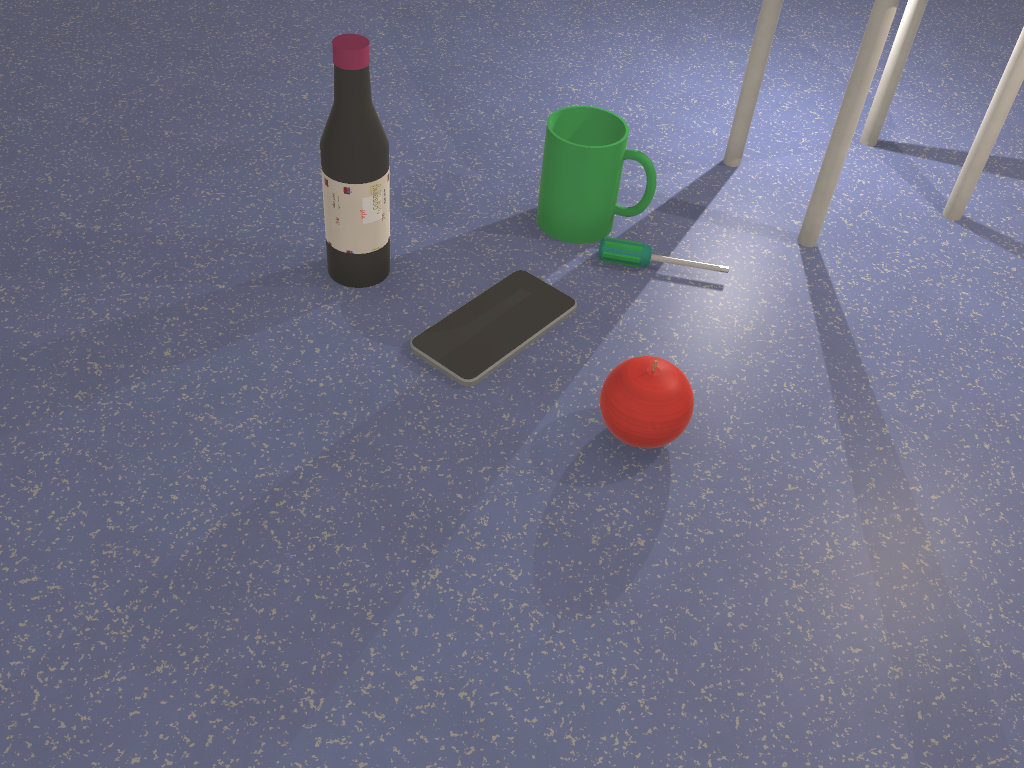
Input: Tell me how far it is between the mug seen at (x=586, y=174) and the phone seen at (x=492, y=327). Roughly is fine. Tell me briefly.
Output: 19 centimetres
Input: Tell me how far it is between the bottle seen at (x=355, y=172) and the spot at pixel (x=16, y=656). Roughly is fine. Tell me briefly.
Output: 46 centimetres
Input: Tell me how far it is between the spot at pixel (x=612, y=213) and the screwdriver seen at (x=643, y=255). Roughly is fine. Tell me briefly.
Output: 7 centimetres
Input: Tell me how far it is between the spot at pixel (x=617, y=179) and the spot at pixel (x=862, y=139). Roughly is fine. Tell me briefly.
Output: 40 centimetres
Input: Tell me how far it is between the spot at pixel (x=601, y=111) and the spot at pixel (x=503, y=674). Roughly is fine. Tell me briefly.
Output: 59 centimetres
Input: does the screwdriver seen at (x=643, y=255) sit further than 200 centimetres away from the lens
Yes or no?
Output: no
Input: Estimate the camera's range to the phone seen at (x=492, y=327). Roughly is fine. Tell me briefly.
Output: 93 centimetres, roughly.
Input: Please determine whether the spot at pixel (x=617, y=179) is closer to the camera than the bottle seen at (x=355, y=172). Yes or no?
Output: no
